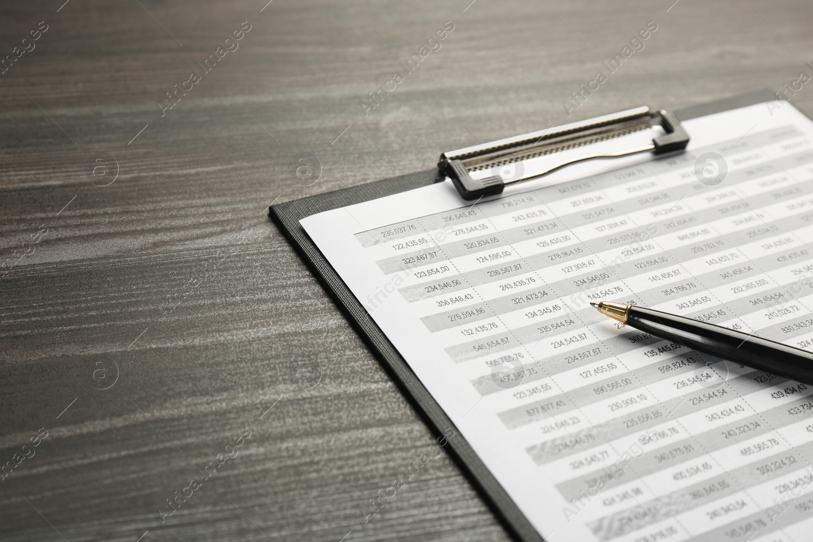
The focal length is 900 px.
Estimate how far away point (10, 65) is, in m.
0.39
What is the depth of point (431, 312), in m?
0.30
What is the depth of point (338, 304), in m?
0.31
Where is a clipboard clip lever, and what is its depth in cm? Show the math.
Position in the image: (555, 144)
Edges: (440, 173), (679, 122)
Apparent span = sqrt((679 - 440)^2 + (173 - 122)^2) = 244 px
Actual span: about 9.8 cm
Depth = focal length * actual span / apparent span = 900 * 9.8 / 244 = 36.1 cm
